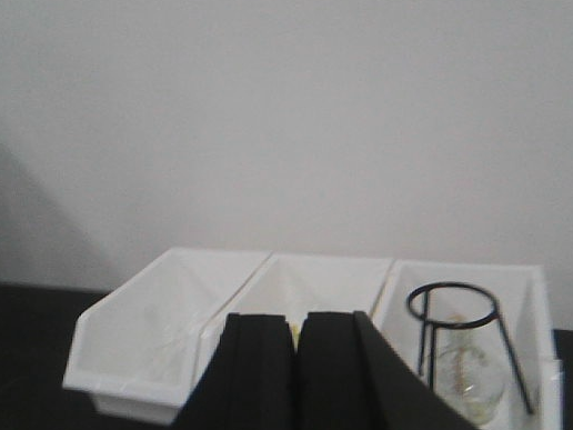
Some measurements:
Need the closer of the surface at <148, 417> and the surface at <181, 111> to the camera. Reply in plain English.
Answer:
That would be the surface at <148, 417>.
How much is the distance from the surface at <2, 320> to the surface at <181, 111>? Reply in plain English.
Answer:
The distance is about 44.4 cm.
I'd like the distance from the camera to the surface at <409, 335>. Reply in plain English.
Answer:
The camera is 59.6 cm from the surface at <409, 335>.
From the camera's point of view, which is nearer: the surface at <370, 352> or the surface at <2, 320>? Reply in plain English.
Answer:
Going with the surface at <370, 352>.
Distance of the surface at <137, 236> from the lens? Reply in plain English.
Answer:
Looks like 86.6 cm.
